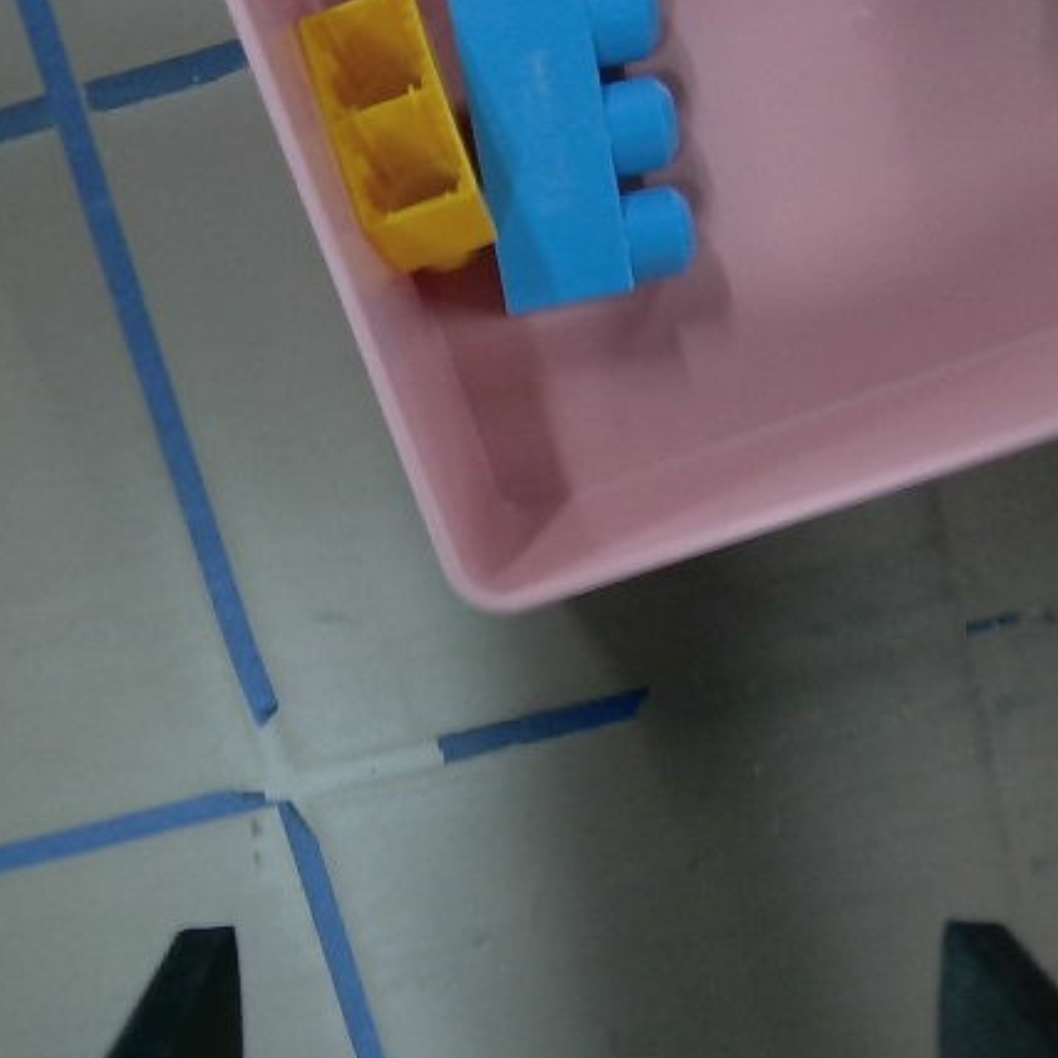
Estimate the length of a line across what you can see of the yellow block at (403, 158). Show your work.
Actual span ≈ 7.3 cm
Opposite edges: (350, 3), (441, 267)
Span in pixels = √((441 − 350)² + (267 − 3)²) = 279 px
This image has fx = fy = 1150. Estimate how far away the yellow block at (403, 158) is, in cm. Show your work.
Distance from the camera = focal length × actual span / span in pixels = 1150 × 7.3 / 279 = 30.1 cm
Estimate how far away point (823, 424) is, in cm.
35.9
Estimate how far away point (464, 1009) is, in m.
0.411
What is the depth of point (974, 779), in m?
0.390
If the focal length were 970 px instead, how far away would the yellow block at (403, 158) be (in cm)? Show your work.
Distance from the camera = focal length × actual span / span in pixels = 970 × 7.3 / 279 = 25.4 cm
